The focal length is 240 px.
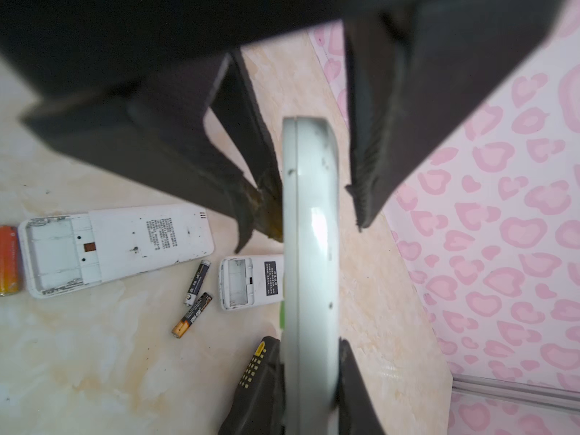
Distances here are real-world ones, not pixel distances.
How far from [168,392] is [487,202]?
0.604m

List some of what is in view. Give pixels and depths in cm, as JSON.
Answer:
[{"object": "smaller white remote", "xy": [251, 280], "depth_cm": 28.2}, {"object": "long white remote", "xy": [113, 248], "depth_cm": 20.4}]

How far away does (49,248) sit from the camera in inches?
7.50

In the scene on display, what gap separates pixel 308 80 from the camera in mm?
485

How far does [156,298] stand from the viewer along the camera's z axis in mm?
230

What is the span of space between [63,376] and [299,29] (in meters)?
0.254

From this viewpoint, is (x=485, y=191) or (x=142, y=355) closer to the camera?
(x=142, y=355)

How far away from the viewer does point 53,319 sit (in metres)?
0.187

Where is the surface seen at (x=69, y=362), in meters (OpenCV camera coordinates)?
(-0.156, 0.097, 0.186)

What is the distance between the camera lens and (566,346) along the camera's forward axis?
487mm

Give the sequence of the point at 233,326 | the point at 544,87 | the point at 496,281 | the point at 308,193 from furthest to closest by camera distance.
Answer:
the point at 496,281 > the point at 544,87 > the point at 233,326 > the point at 308,193

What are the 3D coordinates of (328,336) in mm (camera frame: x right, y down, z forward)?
(11, 31, 68)

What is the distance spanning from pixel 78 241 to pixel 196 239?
0.280 ft

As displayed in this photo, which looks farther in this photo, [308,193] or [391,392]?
[391,392]

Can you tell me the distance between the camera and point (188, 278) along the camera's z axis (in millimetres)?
252

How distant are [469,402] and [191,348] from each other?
0.796 metres

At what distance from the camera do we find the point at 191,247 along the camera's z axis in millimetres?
245

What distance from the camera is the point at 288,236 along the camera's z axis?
6.7 centimetres
